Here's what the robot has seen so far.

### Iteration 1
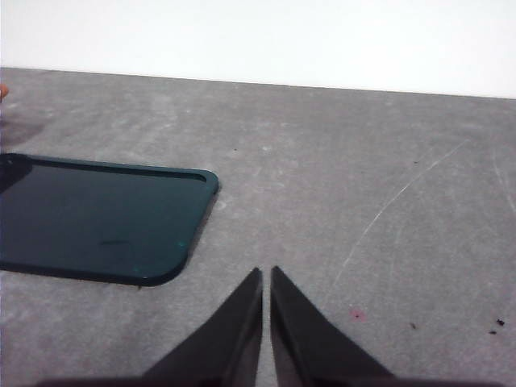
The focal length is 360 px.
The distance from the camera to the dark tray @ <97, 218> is 33.3 centimetres.
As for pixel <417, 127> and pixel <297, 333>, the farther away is pixel <417, 127>.

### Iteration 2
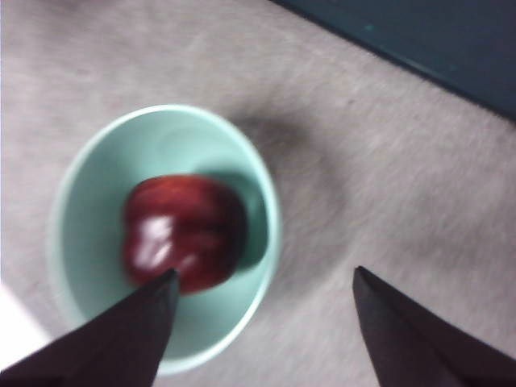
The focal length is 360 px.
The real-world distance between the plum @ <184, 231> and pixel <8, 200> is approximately 19.0 centimetres.

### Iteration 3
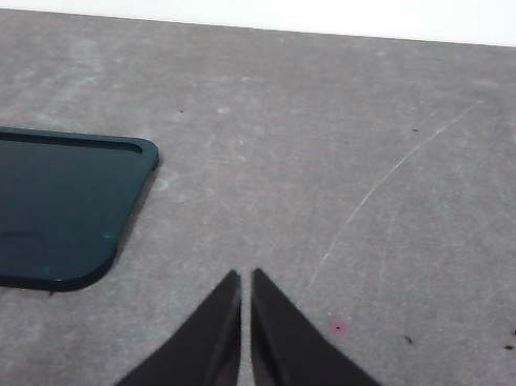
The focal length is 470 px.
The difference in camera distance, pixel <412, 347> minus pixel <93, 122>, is -17.2 centimetres.
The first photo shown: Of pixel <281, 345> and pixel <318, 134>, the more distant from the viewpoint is pixel <318, 134>.
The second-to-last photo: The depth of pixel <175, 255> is 16.7 centimetres.
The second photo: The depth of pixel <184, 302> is 20.3 centimetres.
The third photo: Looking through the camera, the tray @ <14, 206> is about 31.6 centimetres away.
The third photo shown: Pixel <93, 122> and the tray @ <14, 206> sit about 13.2 centimetres from each other.
